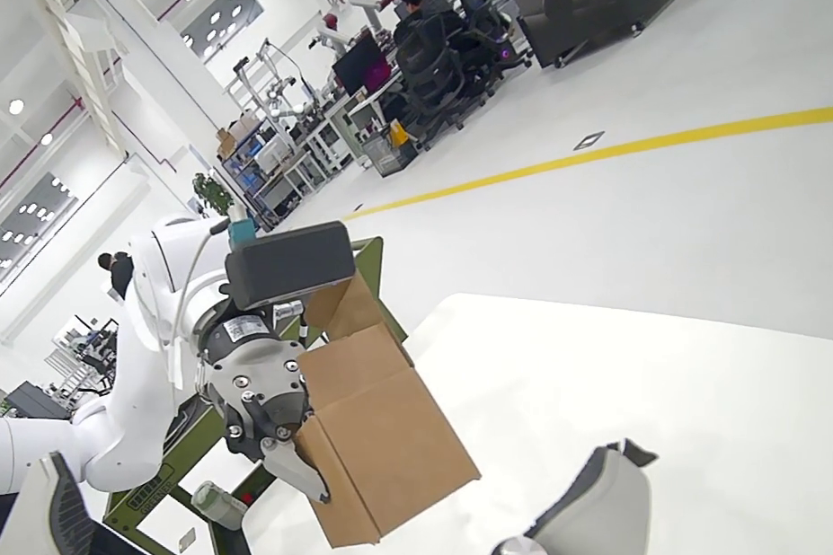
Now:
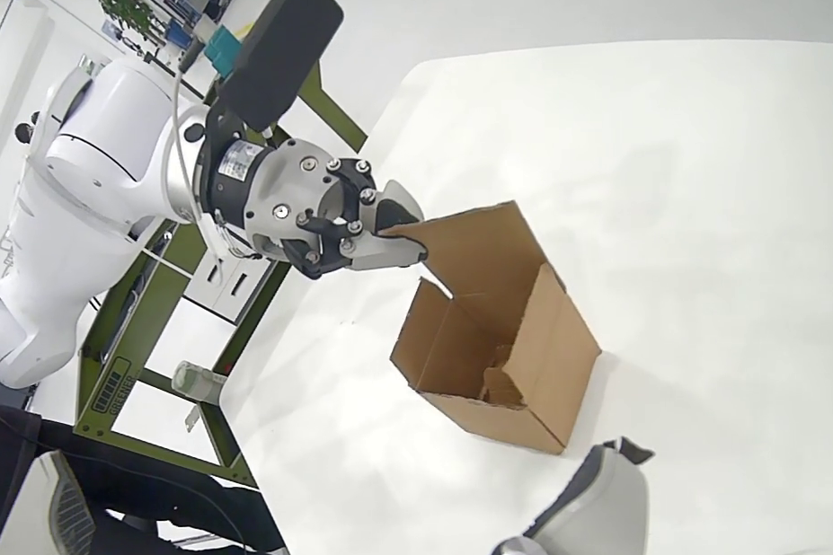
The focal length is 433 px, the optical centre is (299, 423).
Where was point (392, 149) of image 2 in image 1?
[424, 351]
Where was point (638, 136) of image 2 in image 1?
[615, 376]
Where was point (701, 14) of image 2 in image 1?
[676, 281]
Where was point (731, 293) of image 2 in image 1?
[682, 495]
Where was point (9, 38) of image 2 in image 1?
[111, 190]
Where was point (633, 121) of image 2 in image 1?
[611, 366]
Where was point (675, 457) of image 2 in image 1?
out of view
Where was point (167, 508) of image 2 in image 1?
out of view
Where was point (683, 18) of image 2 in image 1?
[661, 282]
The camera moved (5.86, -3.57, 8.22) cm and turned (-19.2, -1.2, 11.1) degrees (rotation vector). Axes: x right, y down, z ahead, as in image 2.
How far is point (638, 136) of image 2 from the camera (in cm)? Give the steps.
In image 1: (615, 376)
Lens distortion: too large to triangulate
Depth by eye ≈ 31.8 cm
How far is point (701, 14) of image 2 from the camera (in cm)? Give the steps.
In image 1: (676, 281)
Lens distortion: too large to triangulate
Depth by eye ≈ 89.2 cm
